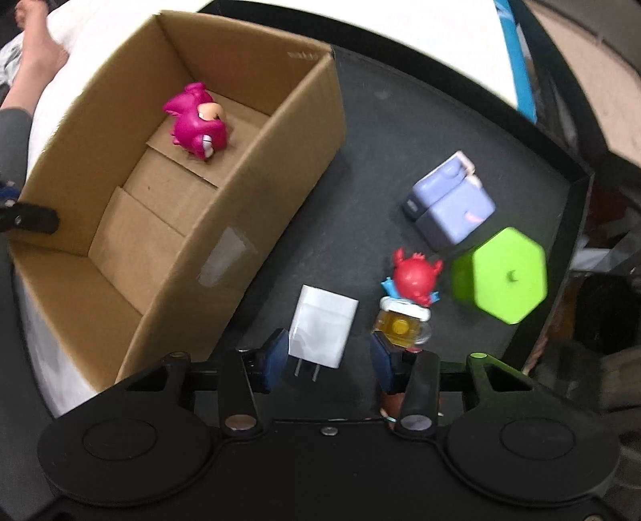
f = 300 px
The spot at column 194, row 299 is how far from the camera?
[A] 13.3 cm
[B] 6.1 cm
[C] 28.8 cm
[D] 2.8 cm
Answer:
A
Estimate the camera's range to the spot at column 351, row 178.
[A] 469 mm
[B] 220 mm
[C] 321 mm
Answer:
B
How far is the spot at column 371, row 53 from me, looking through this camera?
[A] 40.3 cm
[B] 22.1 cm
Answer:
B
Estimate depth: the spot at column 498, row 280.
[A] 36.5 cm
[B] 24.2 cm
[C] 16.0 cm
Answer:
C
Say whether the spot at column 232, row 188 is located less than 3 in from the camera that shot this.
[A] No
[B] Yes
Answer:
A
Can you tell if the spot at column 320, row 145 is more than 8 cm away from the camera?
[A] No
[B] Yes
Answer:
B
